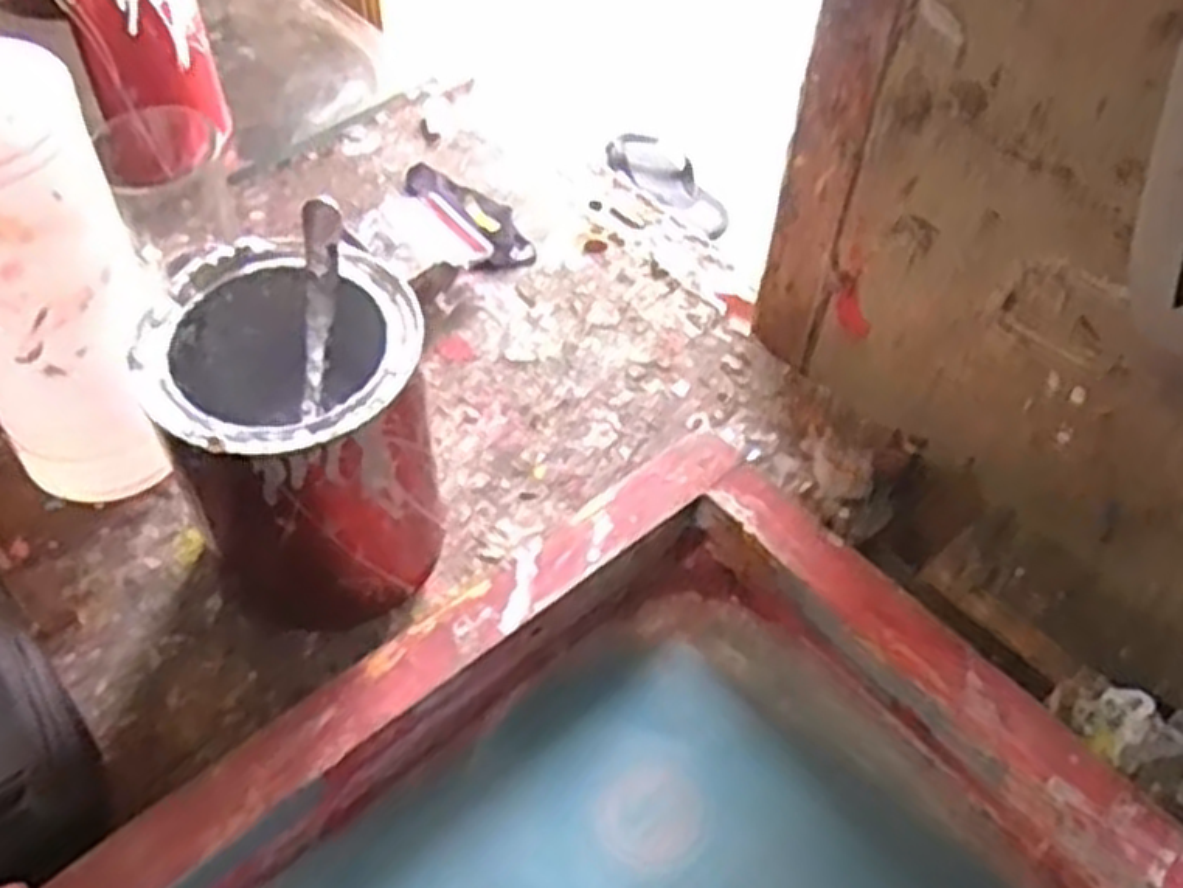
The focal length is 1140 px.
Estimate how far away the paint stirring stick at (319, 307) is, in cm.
48.5
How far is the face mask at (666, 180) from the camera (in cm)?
170.8
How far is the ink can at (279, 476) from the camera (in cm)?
49.7
